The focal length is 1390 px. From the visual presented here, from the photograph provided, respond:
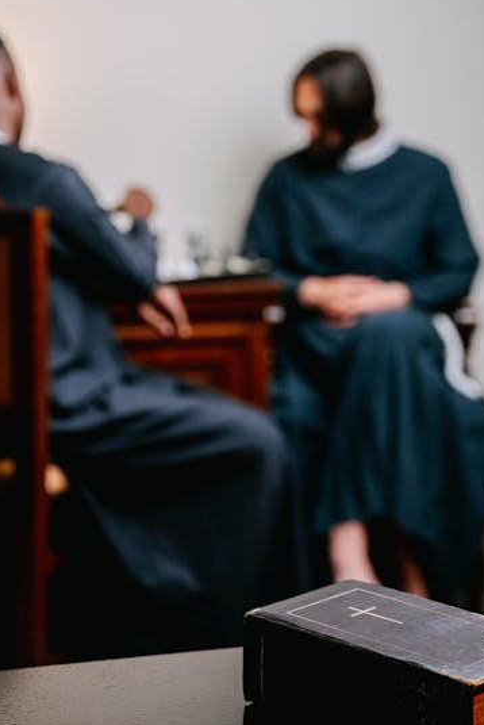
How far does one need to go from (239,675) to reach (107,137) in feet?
9.84

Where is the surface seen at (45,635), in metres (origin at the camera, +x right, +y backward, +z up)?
(-0.37, -2.61, -0.51)

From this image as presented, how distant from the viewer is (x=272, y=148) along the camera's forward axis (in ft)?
14.5

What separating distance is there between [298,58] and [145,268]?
164 cm

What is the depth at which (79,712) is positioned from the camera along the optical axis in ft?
4.39

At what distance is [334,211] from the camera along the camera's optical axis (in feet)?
13.1

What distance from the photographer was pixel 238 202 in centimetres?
440

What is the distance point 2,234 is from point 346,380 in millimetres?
1376

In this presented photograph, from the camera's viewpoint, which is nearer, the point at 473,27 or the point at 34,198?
the point at 34,198

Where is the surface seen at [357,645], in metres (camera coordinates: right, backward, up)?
(0.10, -1.22, -0.25)

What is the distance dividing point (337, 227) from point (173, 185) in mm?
629

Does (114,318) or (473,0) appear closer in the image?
(114,318)

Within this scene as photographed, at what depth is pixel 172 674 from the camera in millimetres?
1453

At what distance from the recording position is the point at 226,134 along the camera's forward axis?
4354mm

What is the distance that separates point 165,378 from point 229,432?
28 cm

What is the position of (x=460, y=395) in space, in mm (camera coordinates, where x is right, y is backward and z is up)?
(565, -3597, -86)

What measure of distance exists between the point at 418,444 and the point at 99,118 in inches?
57.8

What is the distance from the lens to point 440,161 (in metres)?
4.00

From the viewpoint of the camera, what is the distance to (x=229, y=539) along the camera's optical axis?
302cm

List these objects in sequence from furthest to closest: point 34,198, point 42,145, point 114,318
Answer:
point 42,145 > point 114,318 > point 34,198

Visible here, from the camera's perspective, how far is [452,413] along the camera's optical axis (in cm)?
357

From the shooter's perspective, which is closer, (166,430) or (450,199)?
(166,430)

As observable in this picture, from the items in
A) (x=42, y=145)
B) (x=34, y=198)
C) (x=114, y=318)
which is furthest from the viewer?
(x=42, y=145)
